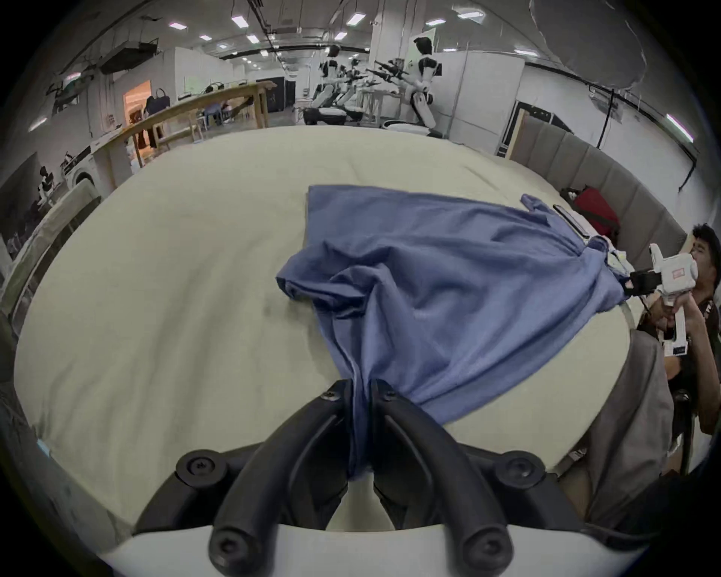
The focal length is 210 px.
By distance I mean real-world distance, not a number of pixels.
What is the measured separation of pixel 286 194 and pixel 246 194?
6.3 cm

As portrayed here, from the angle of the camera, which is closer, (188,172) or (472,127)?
(188,172)

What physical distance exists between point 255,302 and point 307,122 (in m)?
3.81

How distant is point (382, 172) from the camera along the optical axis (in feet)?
1.16

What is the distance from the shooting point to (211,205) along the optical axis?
23.9 cm

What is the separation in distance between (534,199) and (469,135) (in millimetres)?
2946

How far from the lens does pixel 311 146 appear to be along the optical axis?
18.13 inches

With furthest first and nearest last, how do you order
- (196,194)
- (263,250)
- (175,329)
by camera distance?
(196,194) > (263,250) > (175,329)

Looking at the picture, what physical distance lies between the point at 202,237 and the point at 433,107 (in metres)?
4.11

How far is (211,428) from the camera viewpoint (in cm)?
8.6

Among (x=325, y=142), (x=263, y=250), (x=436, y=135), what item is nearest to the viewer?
(x=263, y=250)

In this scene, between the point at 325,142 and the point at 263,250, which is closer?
the point at 263,250

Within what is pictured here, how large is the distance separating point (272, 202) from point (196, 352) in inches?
7.97

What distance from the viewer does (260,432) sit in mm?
92

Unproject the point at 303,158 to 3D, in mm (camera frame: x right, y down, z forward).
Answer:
(-119, -271, 380)

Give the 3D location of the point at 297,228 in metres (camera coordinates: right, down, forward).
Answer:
(-0.065, -0.063, 0.210)

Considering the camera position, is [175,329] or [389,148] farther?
[389,148]

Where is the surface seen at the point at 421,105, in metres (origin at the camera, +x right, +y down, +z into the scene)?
(0.696, -2.109, 1.786)

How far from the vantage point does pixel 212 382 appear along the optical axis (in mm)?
104

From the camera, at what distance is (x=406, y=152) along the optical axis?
1.633 feet

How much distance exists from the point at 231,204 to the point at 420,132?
251.9 centimetres

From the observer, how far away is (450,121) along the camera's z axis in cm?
245.0

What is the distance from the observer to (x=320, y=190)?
26.2 centimetres
